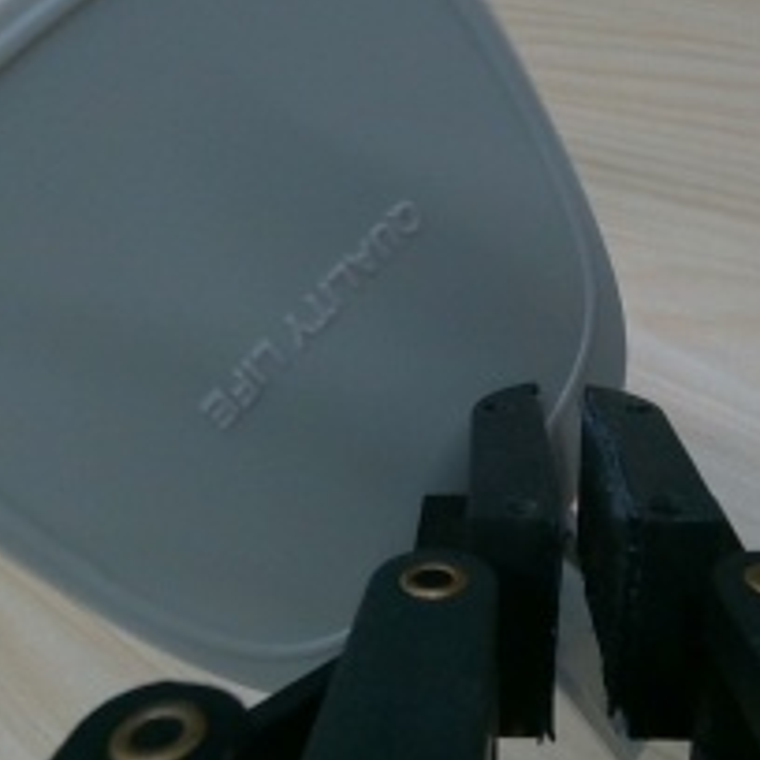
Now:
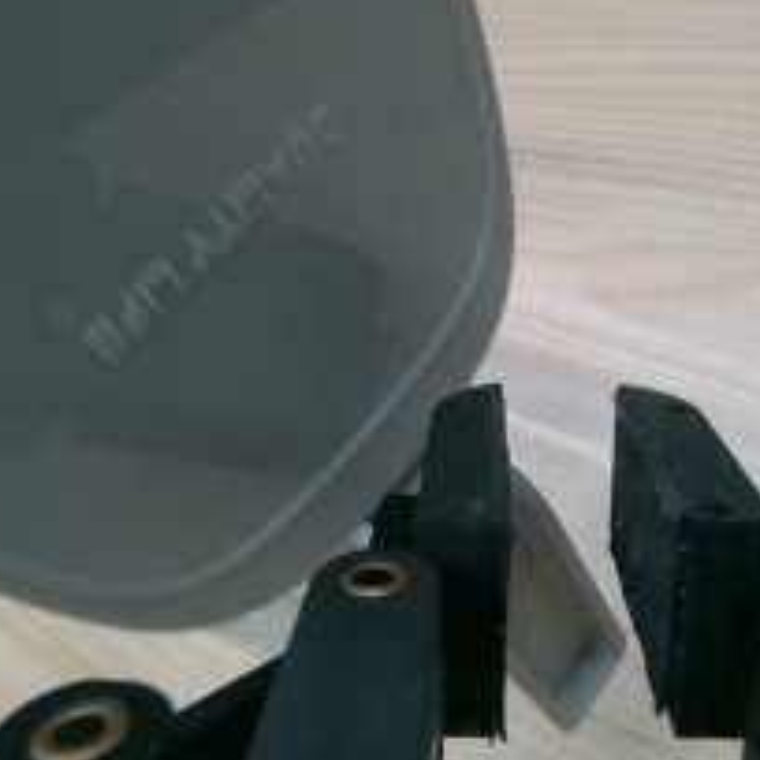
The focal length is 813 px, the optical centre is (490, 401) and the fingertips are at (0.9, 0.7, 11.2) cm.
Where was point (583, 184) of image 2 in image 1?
[631, 199]
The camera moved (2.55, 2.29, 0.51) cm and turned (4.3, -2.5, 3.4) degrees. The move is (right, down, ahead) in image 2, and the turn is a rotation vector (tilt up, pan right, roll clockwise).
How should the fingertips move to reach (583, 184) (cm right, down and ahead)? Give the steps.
In image 1: (631, 199)
Lens distortion: small
With the camera's turn undone = (631, 199) rotated by (-4.3, 2.5, -3.4) degrees = (655, 252)
Disparity in x = 655 - 583 = 72 px
Pixels from centre = 655 - 490 = 165 px
Depth = (focal length * move right - pixels from centre * move ahead) / disparity = (813 * 2.55 - 165 * 0.51) / 72 = (2073.15 - 84.15) / 72 = 1989 / 72 = 27.6 cm
Right of the camera = (x - centre x) * depth / focal length = (583 - 490) * 27.6 / 813 = 3.2 cm
Down from the camera = (y - centre y) * depth / focal length = (184 - 401) * 27.6 / 813 = -7.4 cm
Offset = (right, down, depth) - fingertips = (3.2, -7.4, 27.6) - (0.9, 0.7, 11.2) = (2.3, -8.1, 16.4) cm
Between the fingers? no
